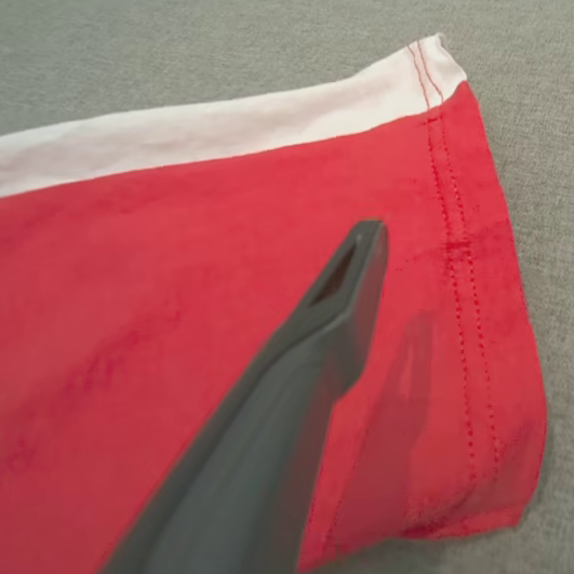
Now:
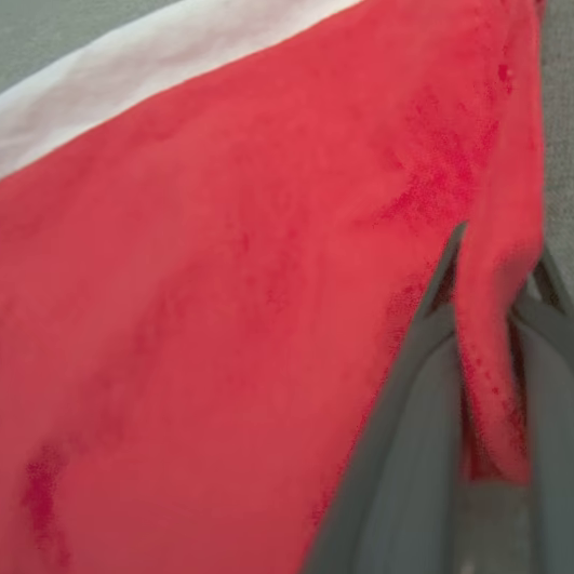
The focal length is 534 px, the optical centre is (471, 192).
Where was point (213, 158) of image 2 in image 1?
[162, 241]
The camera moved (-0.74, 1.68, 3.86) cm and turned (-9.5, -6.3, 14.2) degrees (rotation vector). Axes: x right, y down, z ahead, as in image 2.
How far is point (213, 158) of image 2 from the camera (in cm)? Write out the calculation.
Match in image 1: (162, 241)
Lens distortion: small
Without the rotation = (162, 241) rotated by (9.5, 6.3, -14.2) degrees = (248, 215)
Disparity in y = 215 − 158 = 57 px
Pixels from centre = 215 − 192 = 23 px
Depth = (focal length × move down − pixels from centre × move ahead) ÷ disparity = (534 × 1.68 − 23 × 3.86) ÷ 57 = (897.12 − 88.78) ÷ 57 = 808.34 ÷ 57 = 14.2 cm
